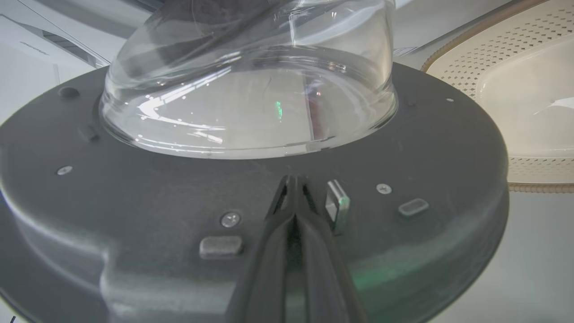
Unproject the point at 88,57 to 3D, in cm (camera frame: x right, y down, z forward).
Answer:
(-31.4, -19.1, 33.4)

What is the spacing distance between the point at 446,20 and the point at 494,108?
0.535 ft

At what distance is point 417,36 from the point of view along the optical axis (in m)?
0.37

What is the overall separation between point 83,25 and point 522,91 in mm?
615

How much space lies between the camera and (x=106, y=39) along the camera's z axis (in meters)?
0.28

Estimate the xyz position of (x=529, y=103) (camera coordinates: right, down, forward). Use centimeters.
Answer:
(38.0, -11.6, 32.1)

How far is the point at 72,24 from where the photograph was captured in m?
0.24

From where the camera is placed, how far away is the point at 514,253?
0.35 m

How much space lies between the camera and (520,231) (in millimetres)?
343

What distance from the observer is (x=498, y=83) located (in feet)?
1.07

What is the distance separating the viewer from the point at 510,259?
35.9 cm

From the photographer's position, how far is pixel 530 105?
0.32 m

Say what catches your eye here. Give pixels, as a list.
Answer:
- metal latch (337, 209)
